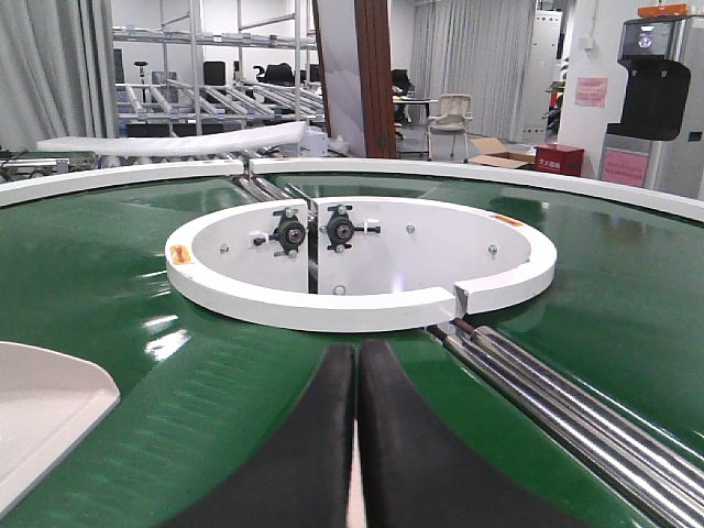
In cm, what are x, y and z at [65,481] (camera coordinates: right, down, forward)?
(-22.7, 18.5, 42.8)

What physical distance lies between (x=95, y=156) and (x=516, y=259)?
5.544 feet

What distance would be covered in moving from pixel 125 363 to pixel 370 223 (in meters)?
0.694

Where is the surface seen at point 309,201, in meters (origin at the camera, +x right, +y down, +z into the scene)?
(-0.097, -0.094, 1.173)

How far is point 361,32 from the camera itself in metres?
2.033

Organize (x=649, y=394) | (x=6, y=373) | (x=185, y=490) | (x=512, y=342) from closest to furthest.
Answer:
(x=185, y=490) → (x=6, y=373) → (x=649, y=394) → (x=512, y=342)

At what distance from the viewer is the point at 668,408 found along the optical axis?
1.796 ft

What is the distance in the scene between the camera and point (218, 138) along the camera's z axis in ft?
6.850

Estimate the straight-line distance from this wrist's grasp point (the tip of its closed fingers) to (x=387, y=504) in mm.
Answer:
56

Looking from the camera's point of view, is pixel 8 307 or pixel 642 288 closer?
pixel 8 307

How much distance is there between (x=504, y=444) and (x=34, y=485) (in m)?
0.385

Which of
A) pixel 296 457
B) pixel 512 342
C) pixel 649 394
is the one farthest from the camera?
pixel 512 342

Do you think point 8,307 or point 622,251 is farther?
point 622,251

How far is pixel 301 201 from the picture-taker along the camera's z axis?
1159 millimetres

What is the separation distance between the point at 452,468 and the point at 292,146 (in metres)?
2.135

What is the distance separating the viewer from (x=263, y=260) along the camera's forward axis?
43.74 inches

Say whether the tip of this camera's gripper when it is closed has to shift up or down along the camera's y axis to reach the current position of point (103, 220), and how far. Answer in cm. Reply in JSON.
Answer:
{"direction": "up", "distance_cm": 8.1}

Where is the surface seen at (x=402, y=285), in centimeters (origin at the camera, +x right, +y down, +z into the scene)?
(10.5, 8.9, 120.4)

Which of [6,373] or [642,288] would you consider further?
[642,288]

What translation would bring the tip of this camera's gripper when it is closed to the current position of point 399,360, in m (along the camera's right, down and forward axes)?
(0.051, 0.101, 0.500)

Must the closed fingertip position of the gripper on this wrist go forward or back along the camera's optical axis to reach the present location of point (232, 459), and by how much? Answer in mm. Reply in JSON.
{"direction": "forward", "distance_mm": 335}

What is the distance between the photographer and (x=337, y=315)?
0.656 m

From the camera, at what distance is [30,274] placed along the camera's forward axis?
2.733ft

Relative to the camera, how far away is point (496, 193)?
1.507m

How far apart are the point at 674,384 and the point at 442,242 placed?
61.2 centimetres

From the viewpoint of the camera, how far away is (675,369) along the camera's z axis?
24.52 inches

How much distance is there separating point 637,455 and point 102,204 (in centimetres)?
116.0
